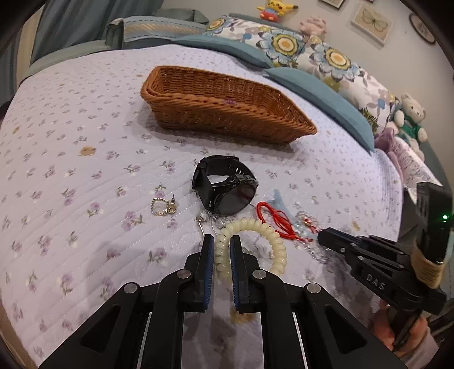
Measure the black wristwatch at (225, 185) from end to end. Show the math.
Actual size ≈ 6.5 cm
Endpoints: (207, 157), (241, 210)
Size in pixels = √((241 - 207)² + (210 - 157)²) = 63 px
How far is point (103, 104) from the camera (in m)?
0.223
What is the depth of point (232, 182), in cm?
14.4
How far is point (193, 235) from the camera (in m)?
0.145
